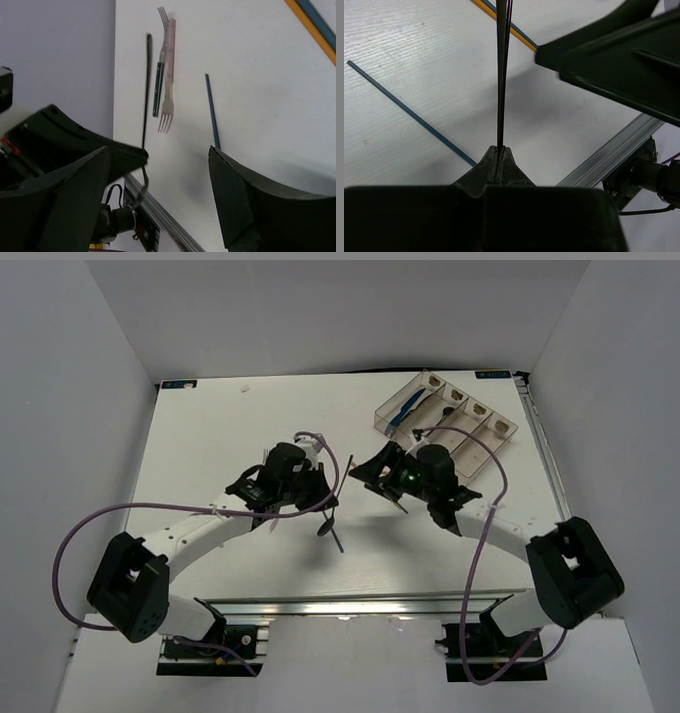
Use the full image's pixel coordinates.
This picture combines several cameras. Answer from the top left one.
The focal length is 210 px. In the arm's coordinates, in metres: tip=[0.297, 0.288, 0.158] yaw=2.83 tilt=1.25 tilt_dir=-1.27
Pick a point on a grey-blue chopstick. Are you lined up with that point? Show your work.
Grey-blue chopstick: at (211, 110)
Where the gripper would land, going straight down: (276, 145)
Gap right in the picture: about -0.098 m
Gap up in the picture: about 0.044 m
Picture right, in the arm's axes = (cos(yaw), sin(yaw)) = (cos(2.83), sin(2.83)) = (-0.952, 0.307)
Picture up, in the arm's axes = (-sin(yaw), cos(yaw)) = (-0.307, -0.952)
Move = gap right * picture right + gap up * picture up = -0.098 * (-0.952, 0.307) + 0.044 * (-0.307, -0.952) = (0.080, -0.072) m
New position = tip + move = (0.297, 0.288) + (0.080, -0.072) = (0.377, 0.216) m
Distance to move = sqrt(0.080^2 + (-0.072)^2) = 0.108 m
Lined up (within 0.02 m)? 0.108 >= 0.02, so no
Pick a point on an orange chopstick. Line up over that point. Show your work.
Orange chopstick: at (309, 29)
Where the gripper would land, going straight down: (276, 145)
Gap right in the picture: about 0.035 m
Gap up in the picture: about 0.110 m
Picture right, in the arm's axes = (cos(yaw), sin(yaw)) = (cos(2.83), sin(2.83)) = (-0.952, 0.307)
Picture up, in the arm's axes = (-sin(yaw), cos(yaw)) = (-0.307, -0.952)
Move = gap right * picture right + gap up * picture up = 0.035 * (-0.952, 0.307) + 0.110 * (-0.307, -0.952) = (-0.067, -0.094) m
New position = tip + move = (0.297, 0.288) + (-0.067, -0.094) = (0.230, 0.194) m
Distance to move = sqrt((-0.067)^2 + (-0.094)^2) = 0.115 m
Lined up to begin with (within 0.02 m)? 0.115 >= 0.02, so no
